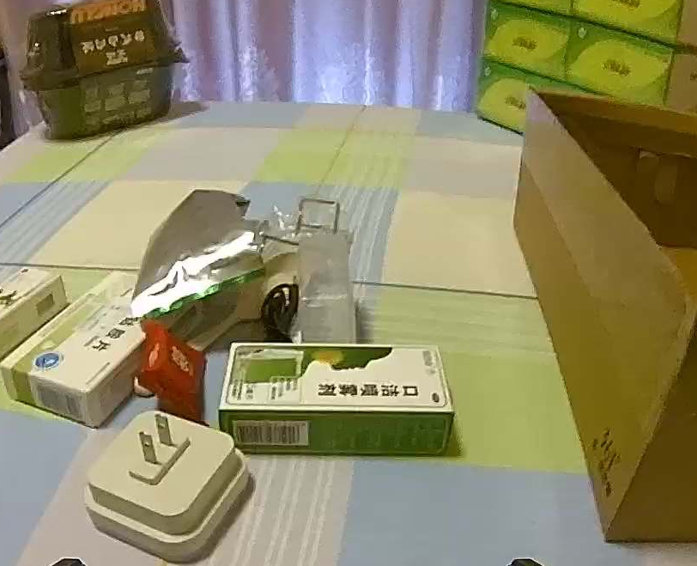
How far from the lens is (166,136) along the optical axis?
2.480 feet

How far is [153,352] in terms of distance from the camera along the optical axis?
33.6 cm

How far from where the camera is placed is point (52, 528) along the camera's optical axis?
0.875ft

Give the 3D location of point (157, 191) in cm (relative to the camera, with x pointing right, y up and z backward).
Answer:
(-18.4, 9.4, -61.1)

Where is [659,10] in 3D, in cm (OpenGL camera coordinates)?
(32.4, 29.8, -57.6)

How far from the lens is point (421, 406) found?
30.8 centimetres

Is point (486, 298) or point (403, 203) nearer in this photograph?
point (486, 298)

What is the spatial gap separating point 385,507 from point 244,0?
1.560m

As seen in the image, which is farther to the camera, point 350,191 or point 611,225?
point 350,191

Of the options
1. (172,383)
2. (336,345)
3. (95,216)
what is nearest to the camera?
(172,383)

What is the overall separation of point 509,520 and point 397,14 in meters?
1.517

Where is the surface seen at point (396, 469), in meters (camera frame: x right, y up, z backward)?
(0.025, -0.092, -0.312)

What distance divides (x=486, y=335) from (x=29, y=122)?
5.629 feet

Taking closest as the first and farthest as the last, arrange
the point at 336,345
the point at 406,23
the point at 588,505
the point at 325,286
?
the point at 588,505
the point at 336,345
the point at 325,286
the point at 406,23

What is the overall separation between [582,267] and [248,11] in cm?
147.6

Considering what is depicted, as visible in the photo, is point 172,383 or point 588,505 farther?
point 172,383

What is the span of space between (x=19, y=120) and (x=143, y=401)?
1676mm

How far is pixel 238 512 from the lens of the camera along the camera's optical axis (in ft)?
0.930

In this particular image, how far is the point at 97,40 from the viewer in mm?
700

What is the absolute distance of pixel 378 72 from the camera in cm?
166.1

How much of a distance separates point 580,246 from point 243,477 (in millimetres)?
223

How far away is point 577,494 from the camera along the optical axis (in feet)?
0.986

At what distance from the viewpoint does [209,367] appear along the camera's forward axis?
379 mm
